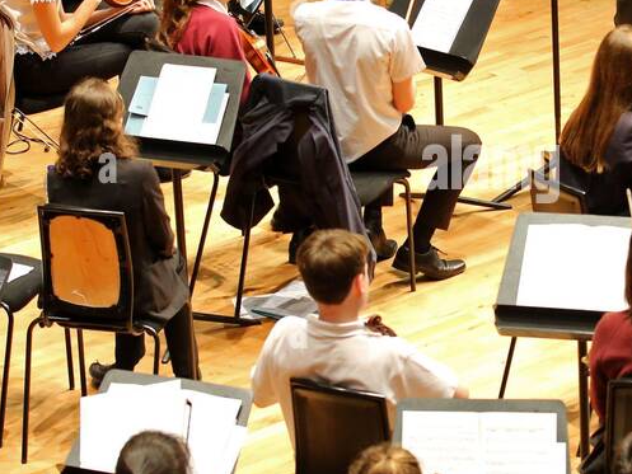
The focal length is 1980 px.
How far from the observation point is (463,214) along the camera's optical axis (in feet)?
25.4

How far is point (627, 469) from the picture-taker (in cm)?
411

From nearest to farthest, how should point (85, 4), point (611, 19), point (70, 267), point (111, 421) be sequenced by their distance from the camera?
1. point (111, 421)
2. point (70, 267)
3. point (85, 4)
4. point (611, 19)

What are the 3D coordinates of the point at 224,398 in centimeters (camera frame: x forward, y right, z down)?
(490, -22, 40)

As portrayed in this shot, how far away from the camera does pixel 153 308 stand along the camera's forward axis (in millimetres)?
6170

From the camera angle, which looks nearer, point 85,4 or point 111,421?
point 111,421

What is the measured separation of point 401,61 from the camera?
22.1 ft

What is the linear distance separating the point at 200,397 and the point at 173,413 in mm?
77

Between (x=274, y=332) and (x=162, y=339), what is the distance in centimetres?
204

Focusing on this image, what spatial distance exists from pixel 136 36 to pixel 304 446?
3402 mm

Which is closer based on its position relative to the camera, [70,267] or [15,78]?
[70,267]

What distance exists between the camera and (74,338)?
6977 mm

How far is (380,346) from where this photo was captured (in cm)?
499

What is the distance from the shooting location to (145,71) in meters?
6.77

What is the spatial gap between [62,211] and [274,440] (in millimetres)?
1000

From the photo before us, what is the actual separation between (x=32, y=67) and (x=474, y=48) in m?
1.72

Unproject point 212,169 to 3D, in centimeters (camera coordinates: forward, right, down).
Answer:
(681, -35, -23)

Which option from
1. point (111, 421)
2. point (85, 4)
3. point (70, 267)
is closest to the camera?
point (111, 421)

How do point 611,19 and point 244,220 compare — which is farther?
point 611,19

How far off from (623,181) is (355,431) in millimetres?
1445

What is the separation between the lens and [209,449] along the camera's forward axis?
4.88m

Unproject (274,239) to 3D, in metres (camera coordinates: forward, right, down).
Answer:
(7.66, -0.16, 0.01)

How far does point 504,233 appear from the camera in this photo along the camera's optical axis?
7.55 metres
